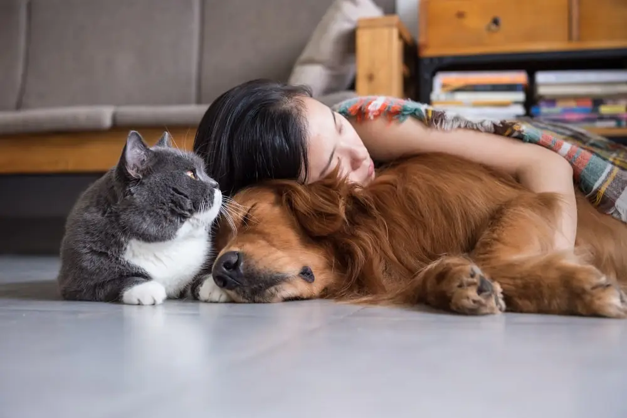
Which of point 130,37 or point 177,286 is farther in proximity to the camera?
point 130,37

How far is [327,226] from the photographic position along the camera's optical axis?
128 centimetres

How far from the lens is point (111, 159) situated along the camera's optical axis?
289 cm

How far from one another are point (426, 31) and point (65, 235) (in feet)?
7.33

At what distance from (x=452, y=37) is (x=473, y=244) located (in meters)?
2.00

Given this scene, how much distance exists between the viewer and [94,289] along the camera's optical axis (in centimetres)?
121

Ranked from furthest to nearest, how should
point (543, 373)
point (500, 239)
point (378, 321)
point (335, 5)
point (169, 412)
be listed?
point (335, 5)
point (500, 239)
point (378, 321)
point (543, 373)
point (169, 412)

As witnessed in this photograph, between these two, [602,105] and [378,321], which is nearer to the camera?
[378,321]

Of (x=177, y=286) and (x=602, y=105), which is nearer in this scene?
(x=177, y=286)

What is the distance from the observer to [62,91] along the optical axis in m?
4.03

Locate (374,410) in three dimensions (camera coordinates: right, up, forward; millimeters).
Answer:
(51, -168, 532)

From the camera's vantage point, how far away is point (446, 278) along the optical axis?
3.38 ft

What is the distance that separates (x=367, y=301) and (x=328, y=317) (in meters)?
0.18

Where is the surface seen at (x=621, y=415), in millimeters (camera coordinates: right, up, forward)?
(249, -166, 516)

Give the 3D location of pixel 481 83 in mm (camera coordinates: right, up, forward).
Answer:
(767, 575, 2918)

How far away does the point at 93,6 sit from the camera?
4.10 metres

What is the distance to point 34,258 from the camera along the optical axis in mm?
2744

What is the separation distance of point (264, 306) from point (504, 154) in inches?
26.7

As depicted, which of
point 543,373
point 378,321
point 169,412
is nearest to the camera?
point 169,412

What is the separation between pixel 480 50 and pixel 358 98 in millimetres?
1507

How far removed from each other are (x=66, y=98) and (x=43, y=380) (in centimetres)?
372

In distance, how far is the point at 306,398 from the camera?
22.2 inches

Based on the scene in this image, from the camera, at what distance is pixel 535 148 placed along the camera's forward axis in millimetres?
1469
